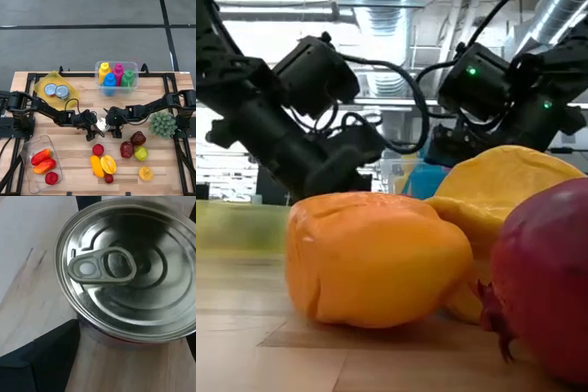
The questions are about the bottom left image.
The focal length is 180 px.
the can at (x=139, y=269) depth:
9 cm.
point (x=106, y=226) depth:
9 cm.
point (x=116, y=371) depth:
10 cm.
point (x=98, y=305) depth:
8 cm.
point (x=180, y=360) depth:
10 cm.
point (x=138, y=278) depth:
9 cm.
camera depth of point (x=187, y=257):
9 cm.
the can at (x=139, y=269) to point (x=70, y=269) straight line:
3 cm.
